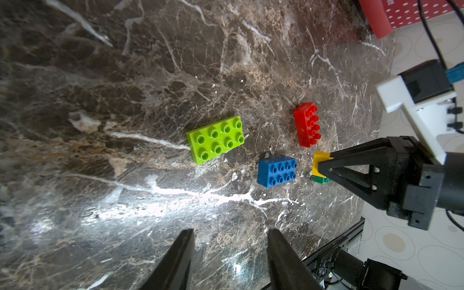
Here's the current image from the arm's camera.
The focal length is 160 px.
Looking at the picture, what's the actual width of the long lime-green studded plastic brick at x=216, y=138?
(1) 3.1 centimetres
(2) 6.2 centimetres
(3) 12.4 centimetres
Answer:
1
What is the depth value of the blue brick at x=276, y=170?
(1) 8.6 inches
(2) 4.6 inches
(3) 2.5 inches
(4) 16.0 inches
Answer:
1
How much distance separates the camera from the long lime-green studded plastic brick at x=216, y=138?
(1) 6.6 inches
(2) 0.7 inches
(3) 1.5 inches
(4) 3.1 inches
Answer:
1
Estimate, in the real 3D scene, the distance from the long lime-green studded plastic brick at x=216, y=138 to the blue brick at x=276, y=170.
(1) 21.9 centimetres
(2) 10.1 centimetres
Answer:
2
